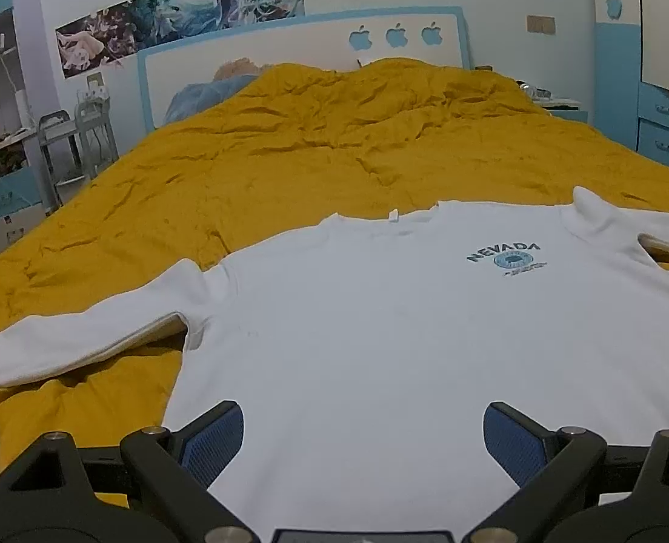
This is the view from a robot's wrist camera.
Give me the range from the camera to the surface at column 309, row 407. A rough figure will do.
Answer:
299 mm
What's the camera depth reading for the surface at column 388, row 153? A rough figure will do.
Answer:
974 mm
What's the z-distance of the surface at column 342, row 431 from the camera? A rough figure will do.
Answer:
271 mm
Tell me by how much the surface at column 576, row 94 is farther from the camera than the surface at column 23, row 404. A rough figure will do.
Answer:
1686 mm
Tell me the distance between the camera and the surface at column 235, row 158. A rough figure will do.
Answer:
1207 mm
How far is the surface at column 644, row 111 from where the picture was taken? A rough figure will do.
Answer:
1654 mm
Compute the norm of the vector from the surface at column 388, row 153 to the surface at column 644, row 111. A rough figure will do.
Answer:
1566 mm
